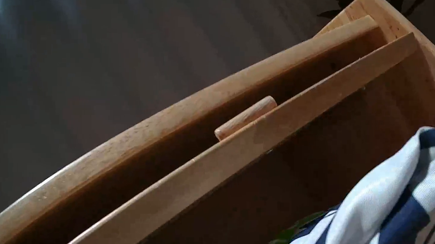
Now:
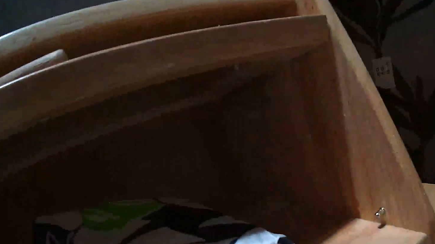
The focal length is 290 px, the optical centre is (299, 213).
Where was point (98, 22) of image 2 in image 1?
[268, 73]
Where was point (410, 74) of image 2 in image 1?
hidden
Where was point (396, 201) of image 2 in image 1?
out of view
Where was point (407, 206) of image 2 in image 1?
out of view
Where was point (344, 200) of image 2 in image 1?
out of view
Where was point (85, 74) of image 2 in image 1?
[296, 111]
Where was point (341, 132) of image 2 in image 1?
out of view
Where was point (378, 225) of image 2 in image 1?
out of view
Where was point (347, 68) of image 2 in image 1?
out of view
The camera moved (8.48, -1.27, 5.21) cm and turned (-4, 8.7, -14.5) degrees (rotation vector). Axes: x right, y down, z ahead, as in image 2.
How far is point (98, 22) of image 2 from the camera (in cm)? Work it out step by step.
In image 1: (268, 73)
Lens distortion: too large to triangulate
Depth ≈ 13.3 cm
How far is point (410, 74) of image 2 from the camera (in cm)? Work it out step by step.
In image 1: hidden, so can't triangulate
Depth ≈ 119.0 cm
